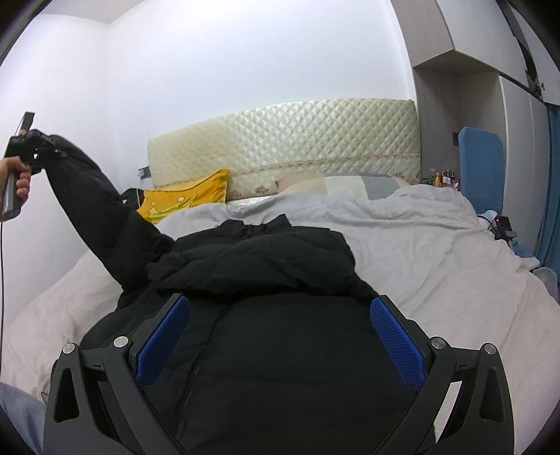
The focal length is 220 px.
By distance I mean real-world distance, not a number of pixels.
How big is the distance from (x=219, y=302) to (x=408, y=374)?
341 mm

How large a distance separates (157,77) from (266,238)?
58.10 inches

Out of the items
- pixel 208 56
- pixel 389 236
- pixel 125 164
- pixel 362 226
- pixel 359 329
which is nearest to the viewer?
pixel 359 329

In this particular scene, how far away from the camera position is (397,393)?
0.160 m

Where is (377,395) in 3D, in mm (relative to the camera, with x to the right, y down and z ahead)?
(107, 182, 165)

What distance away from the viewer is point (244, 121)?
1.088 meters

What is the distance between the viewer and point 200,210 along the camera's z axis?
77.2 cm

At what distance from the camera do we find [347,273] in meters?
0.356

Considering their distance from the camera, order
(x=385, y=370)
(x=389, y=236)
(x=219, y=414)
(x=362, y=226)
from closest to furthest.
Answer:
(x=219, y=414), (x=385, y=370), (x=389, y=236), (x=362, y=226)

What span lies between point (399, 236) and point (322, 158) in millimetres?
687

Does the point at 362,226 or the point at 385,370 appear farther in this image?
the point at 362,226

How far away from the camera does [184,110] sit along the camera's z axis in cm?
114.2

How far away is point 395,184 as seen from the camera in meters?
0.828

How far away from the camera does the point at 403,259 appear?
18.17 inches

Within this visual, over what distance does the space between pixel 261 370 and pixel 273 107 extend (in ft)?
3.815

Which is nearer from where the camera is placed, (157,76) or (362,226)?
(362,226)

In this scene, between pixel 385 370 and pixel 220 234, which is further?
pixel 220 234

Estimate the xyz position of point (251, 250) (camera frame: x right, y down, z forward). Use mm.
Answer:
(-52, 43, 400)

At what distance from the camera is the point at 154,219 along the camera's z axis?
0.987 meters

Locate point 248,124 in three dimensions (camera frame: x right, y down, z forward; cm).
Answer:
(-16.9, -56.7, 109.1)

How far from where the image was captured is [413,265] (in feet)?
1.412

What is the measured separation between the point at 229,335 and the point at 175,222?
0.596m

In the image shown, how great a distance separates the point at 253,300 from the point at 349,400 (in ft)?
0.748
